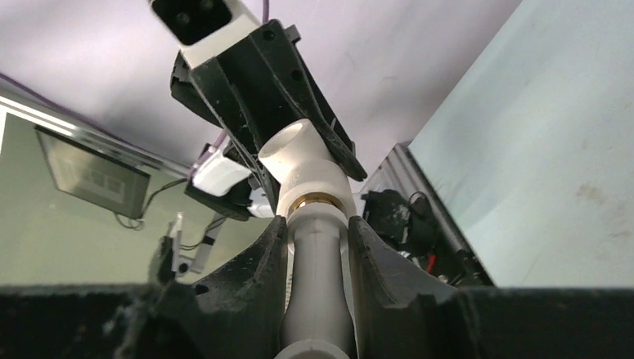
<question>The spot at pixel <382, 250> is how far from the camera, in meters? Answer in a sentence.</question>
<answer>The range from the camera to the spot at pixel <382, 250> is 0.100 m.</answer>
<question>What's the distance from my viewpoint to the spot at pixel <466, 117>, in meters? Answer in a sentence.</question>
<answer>The spot at pixel <466, 117> is at a depth of 0.669 m.</answer>
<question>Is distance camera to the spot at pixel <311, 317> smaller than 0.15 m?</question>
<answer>Yes.</answer>
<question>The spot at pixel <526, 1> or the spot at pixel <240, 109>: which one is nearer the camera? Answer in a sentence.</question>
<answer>Comparing the spot at pixel <526, 1> and the spot at pixel <240, 109>, the smaller distance from the camera belongs to the spot at pixel <240, 109>.</answer>
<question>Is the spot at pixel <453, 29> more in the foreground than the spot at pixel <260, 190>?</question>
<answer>No.</answer>
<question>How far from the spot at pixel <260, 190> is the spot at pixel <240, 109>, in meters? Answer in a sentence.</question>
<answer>Going straight from the spot at pixel <240, 109> to the spot at pixel <260, 190> covers 0.386 m.</answer>
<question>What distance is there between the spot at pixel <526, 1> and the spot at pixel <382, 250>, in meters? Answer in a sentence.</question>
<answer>From the spot at pixel <526, 1> to the spot at pixel <382, 250> it is 0.758 m.</answer>
